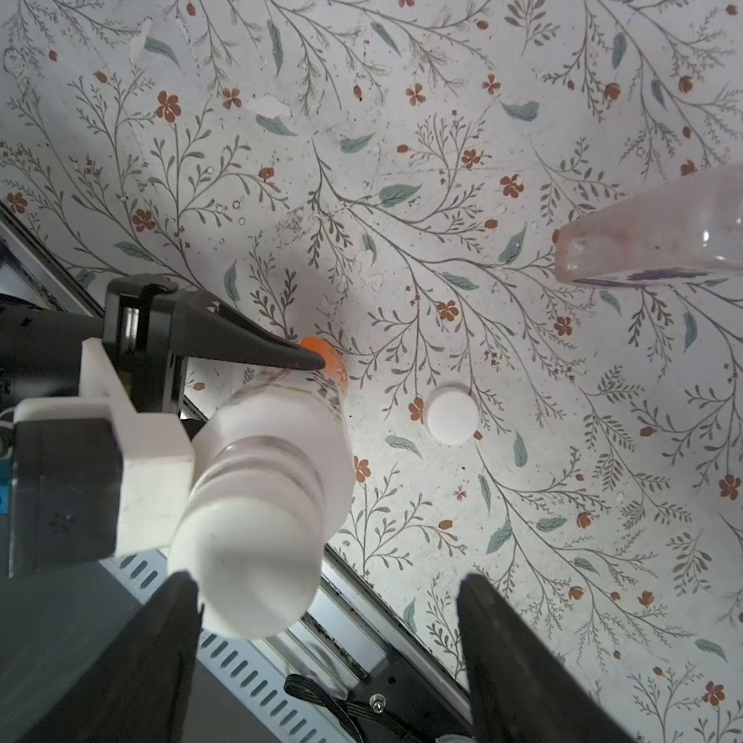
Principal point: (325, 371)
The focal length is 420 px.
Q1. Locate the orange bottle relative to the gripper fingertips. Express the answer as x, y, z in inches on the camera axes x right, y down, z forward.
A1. (-0.6, -1.1, 1.3)

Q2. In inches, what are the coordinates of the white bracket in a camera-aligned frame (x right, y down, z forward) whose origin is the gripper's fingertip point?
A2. (-2.0, -1.1, 0.9)

